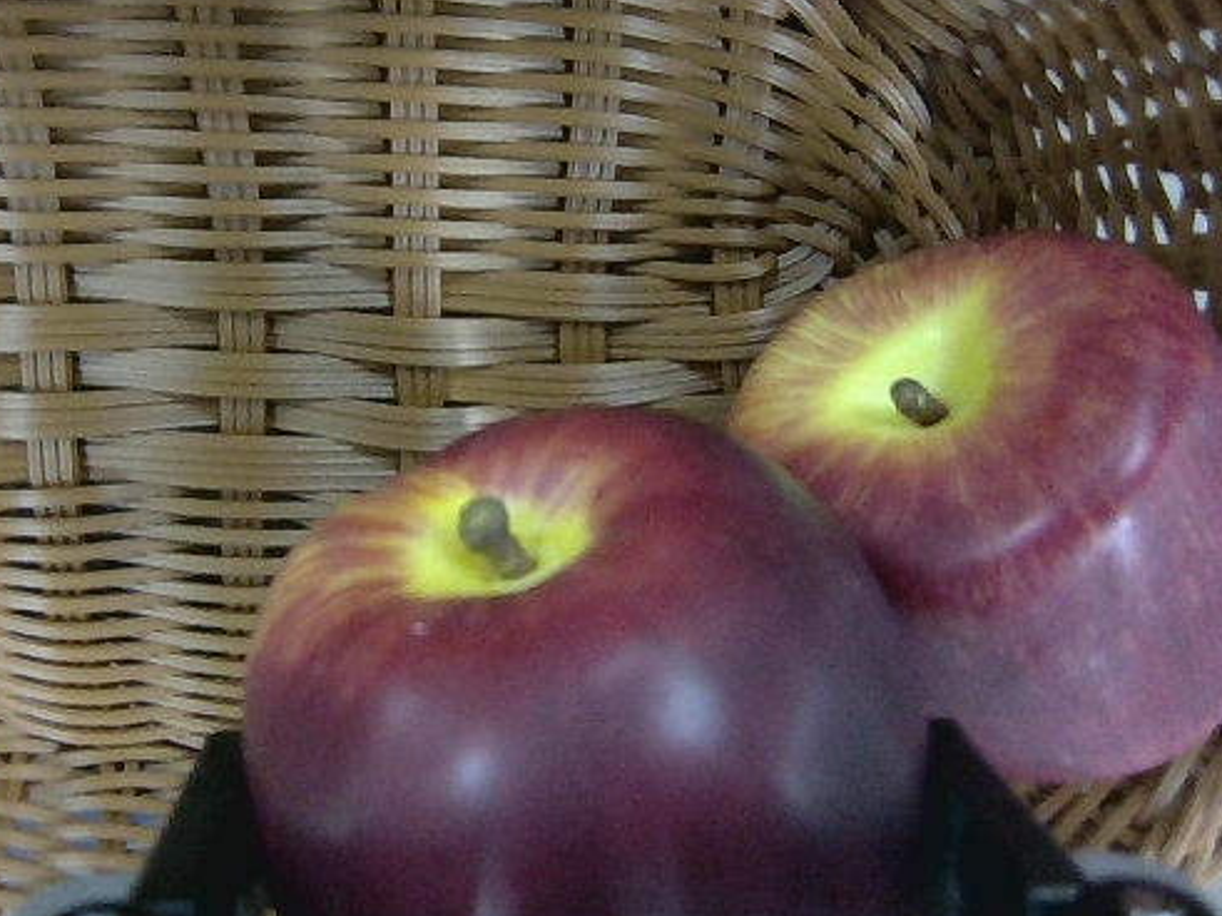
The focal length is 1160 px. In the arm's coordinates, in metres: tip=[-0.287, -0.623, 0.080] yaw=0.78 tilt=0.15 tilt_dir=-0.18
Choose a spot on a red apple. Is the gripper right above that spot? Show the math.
Red apple: at (1036, 494)
Going straight down, the gripper lands at: (525, 577)
Gap right in the picture: about 0.061 m
Gap up in the picture: about 0.038 m
Picture right, in the arm's axes = (cos(yaw), sin(yaw)) = (cos(0.78), sin(0.78)) = (0.711, 0.703)
Picture up, in the arm's axes = (-sin(yaw), cos(yaw)) = (-0.703, 0.711)
Move = gap right * picture right + gap up * picture up = 0.061 * (0.711, 0.703) + 0.038 * (-0.703, 0.711) = (0.017, 0.070) m
Goal = tip + move = (-0.287, -0.623) + (0.017, 0.070) = (-0.270, -0.553) m
Length of the move = sqrt(0.017^2 + 0.070^2) = 0.072 m
Lined up (within 0.02 m)? 0.072 >= 0.02, so no
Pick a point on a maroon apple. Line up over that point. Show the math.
Maroon apple: at (583, 723)
Going straight down, the gripper lands at: (525, 577)
Gap right in the picture: about -0.006 m (measured in the arm's xy plane; from this camera angle, the point appears right of the landing spot)
Gap up in the picture: about 0.032 m (measured in the arm's xy plane; from this camera angle, the point appears below the landing spot)
Picture right, in the arm's axes = (cos(yaw), sin(yaw)) = (cos(0.78), sin(0.78)) = (0.711, 0.703)
Picture up, in the arm's axes = (-sin(yaw), cos(yaw)) = (-0.703, 0.711)
Move = gap right * picture right + gap up * picture up = -0.006 * (0.711, 0.703) + 0.032 * (-0.703, 0.711) = (-0.027, 0.019) m
Goal = tip + move = (-0.287, -0.623) + (-0.027, 0.019) = (-0.314, -0.604) m
Length of the move = sqrt((-0.027)^2 + 0.019^2) = 0.033 m
Lined up to begin with (within 0.02 m)? 0.033 >= 0.02, so no
